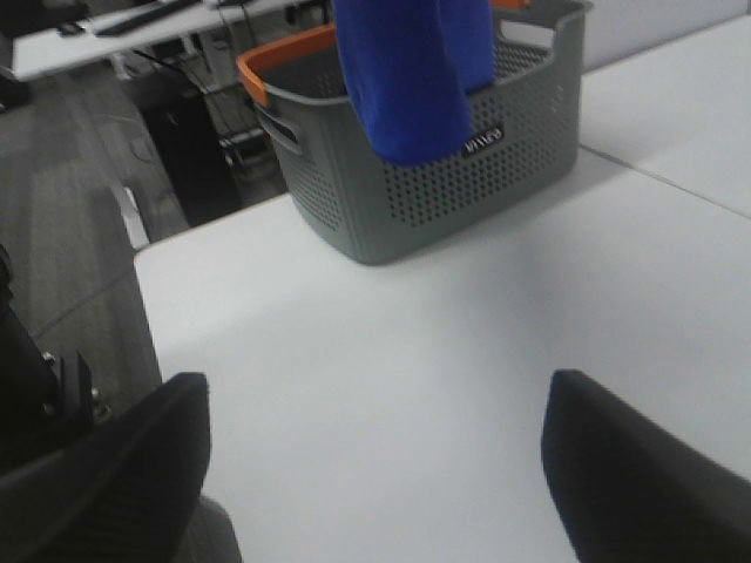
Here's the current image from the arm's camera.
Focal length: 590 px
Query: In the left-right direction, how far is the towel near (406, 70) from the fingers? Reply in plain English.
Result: Should be 2.3 cm right.
